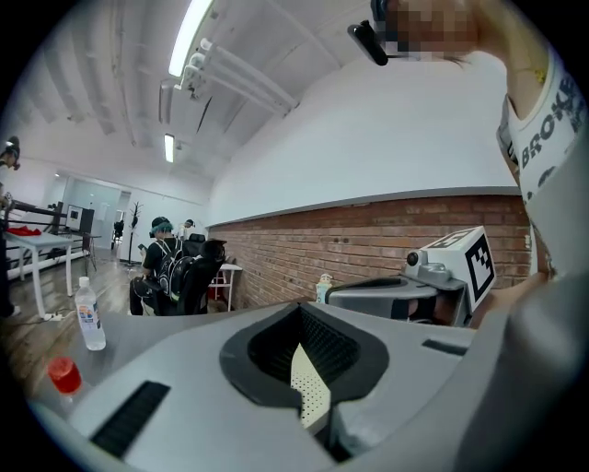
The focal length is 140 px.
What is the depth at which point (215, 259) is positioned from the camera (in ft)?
3.756

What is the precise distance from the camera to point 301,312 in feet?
0.327

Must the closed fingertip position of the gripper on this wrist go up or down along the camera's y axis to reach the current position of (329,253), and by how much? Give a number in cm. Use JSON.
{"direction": "down", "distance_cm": 8.2}

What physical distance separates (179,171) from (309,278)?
5.096 meters

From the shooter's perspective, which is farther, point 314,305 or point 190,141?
point 190,141

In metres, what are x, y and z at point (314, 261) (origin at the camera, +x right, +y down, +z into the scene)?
(0.142, 0.202, 1.036)

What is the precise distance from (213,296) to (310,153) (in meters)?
2.773

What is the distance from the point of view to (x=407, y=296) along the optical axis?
103 mm

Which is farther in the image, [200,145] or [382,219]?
[200,145]

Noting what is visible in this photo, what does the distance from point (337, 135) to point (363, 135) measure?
22.9cm

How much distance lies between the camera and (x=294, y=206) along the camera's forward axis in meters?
1.090

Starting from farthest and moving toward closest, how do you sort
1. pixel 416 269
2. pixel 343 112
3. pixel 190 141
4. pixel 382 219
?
1. pixel 190 141
2. pixel 343 112
3. pixel 382 219
4. pixel 416 269

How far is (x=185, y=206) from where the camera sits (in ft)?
12.169

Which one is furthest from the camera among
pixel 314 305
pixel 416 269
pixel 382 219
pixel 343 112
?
pixel 343 112

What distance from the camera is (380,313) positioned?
0.363 feet

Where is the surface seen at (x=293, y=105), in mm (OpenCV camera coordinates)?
(-30, -1609, 1365)

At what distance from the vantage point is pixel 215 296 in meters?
2.260

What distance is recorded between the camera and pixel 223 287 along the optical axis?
2365 mm

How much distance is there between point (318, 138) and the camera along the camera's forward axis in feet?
3.351

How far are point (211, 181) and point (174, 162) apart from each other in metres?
1.367

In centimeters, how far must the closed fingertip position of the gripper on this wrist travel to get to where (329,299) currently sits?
3.5

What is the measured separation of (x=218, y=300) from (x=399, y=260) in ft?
9.182

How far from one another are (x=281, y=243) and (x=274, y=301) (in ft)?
1.898

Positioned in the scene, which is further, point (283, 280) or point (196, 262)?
point (283, 280)

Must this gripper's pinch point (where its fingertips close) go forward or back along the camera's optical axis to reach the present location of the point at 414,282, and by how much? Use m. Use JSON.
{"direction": "forward", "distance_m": 0.019}

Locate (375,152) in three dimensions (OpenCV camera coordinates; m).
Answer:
(0.464, -0.480, 0.680)

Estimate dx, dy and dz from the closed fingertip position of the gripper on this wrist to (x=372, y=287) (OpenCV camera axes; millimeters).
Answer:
(78, 5, 29)
